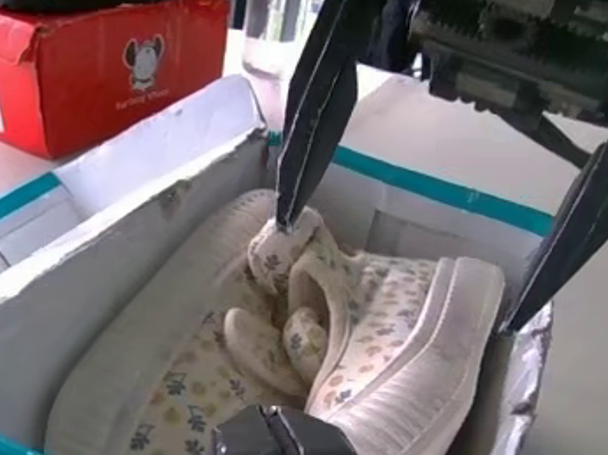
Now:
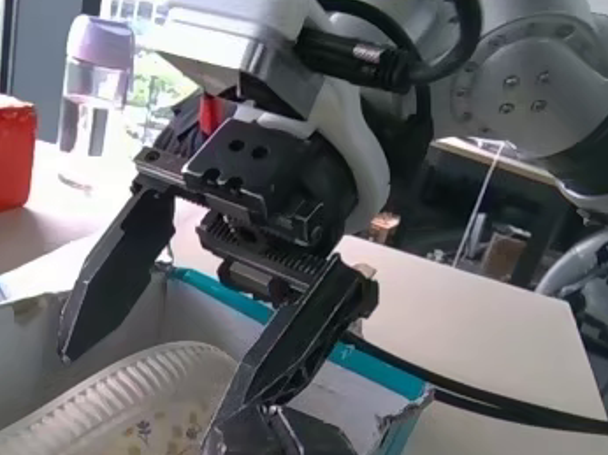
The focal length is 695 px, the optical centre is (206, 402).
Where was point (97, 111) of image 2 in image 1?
out of view
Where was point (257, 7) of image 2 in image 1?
out of view
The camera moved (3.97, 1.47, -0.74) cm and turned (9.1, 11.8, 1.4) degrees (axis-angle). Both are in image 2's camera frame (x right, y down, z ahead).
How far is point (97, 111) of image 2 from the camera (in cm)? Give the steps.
Match in image 1: out of view, so can't triangulate
Estimated depth ≈ 65.7 cm
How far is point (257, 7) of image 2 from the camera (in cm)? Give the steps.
Match in image 1: out of view, so can't triangulate
Estimated depth ≈ 17.3 cm
